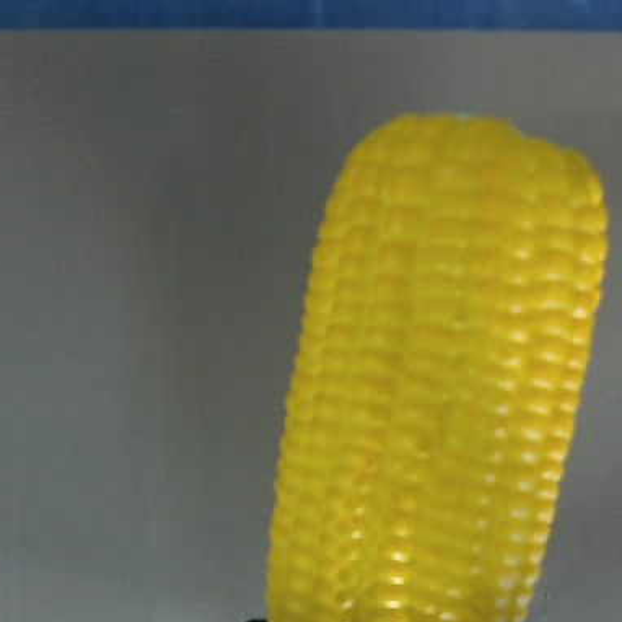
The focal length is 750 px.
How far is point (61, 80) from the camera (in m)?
0.181
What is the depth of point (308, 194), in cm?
18.5
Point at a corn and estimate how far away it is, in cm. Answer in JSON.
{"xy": [451, 300], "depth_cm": 12.5}
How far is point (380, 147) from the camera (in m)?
0.131
